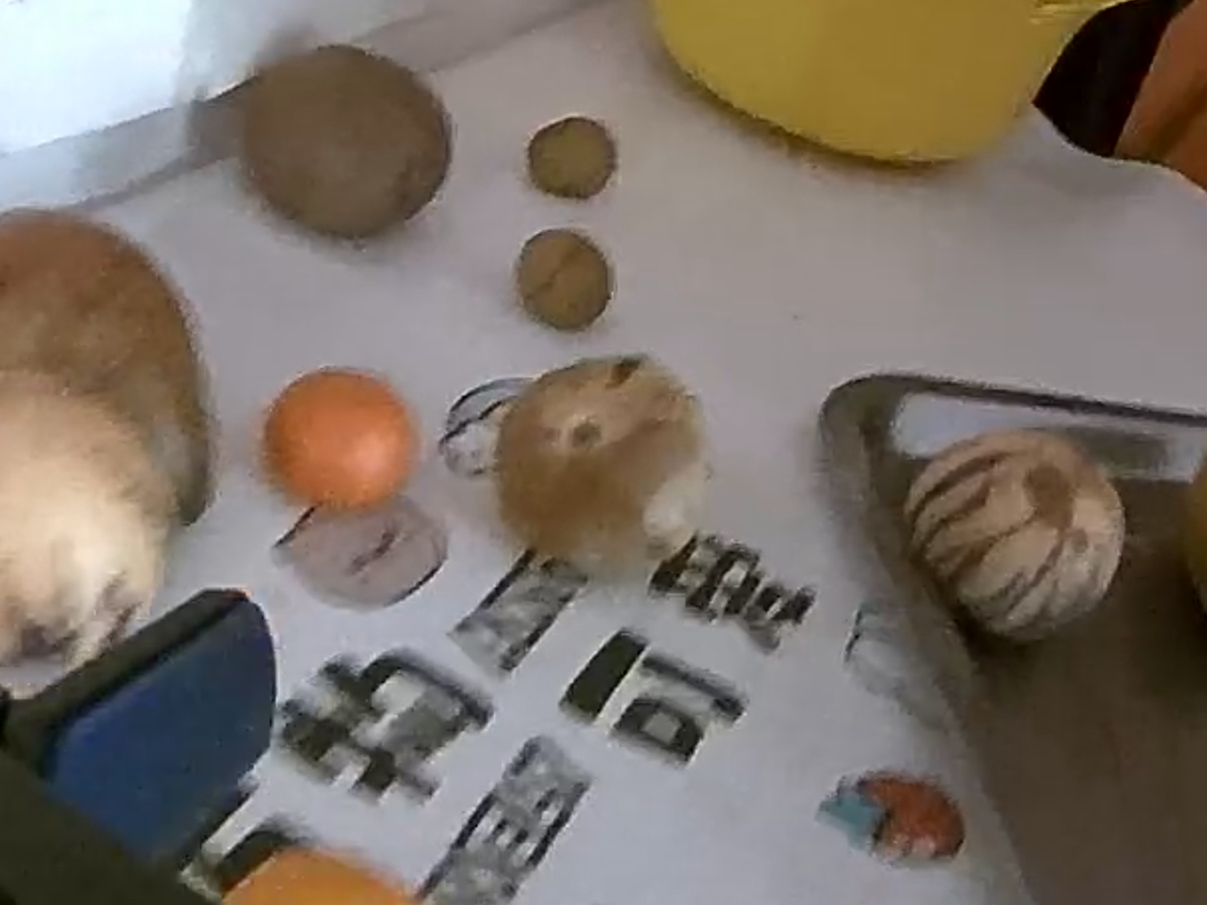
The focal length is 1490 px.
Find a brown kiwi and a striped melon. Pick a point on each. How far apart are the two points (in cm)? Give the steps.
Brown kiwi: at (346, 142), depth: about 40.5 cm
Striped melon: at (1016, 532), depth: about 33.4 cm
Difference in the image plane: about 19.8 cm
Depth difference = 40.5 - 33.4 = 7.1 cm
Straight-line distance = sqrt(difference in the image plane^2 + depth difference^2) = sqrt(19.8^2 + 7.1^2) = 21.0 cm
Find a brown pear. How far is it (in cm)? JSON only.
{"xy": [76, 342], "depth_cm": 26.8}
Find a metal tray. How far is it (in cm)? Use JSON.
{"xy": [1136, 782], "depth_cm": 31.8}
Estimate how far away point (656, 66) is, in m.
0.622
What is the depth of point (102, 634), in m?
0.240
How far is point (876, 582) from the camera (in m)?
0.361
